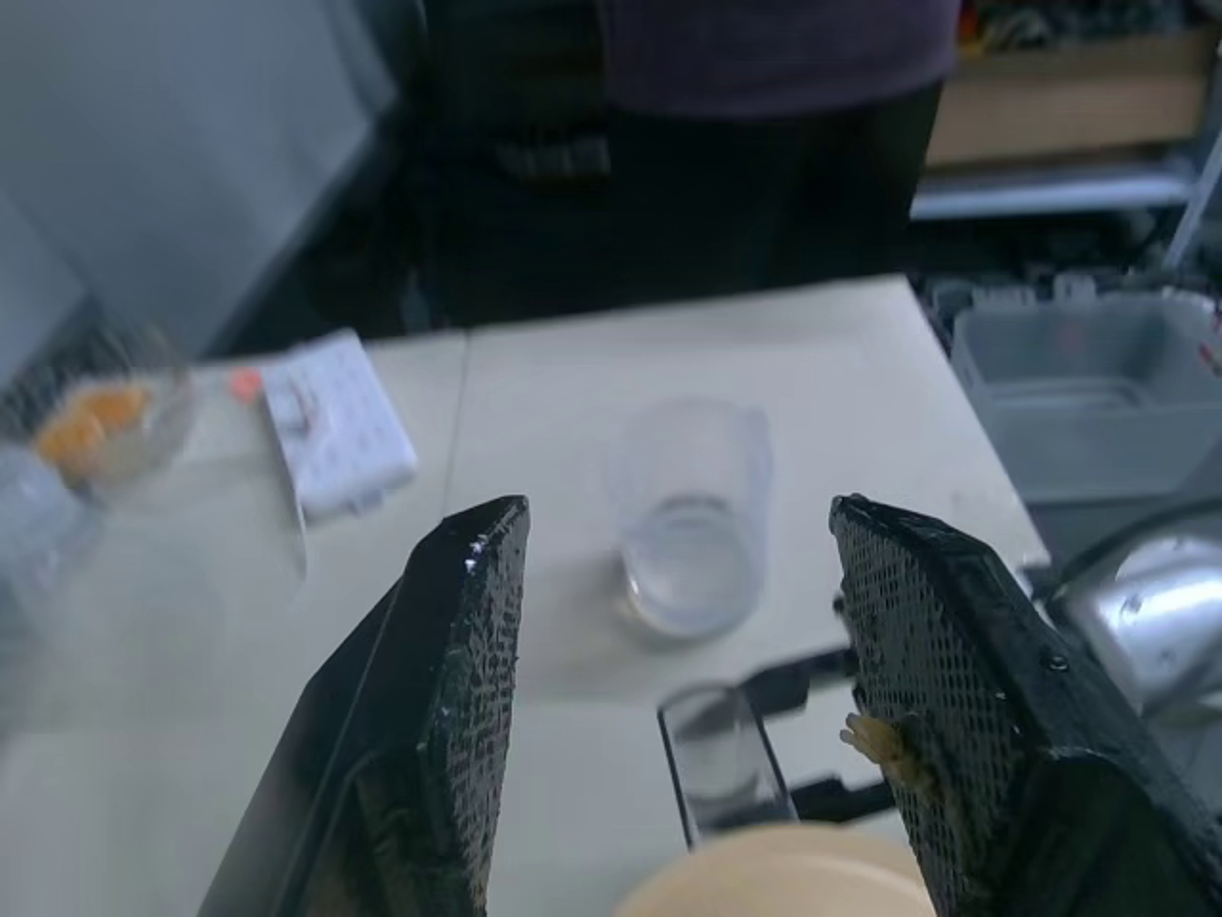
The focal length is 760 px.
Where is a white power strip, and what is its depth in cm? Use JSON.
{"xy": [344, 419], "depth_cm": 58.1}
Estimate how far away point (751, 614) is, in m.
0.438
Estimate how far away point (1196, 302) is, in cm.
119.6
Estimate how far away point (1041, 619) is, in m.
0.069
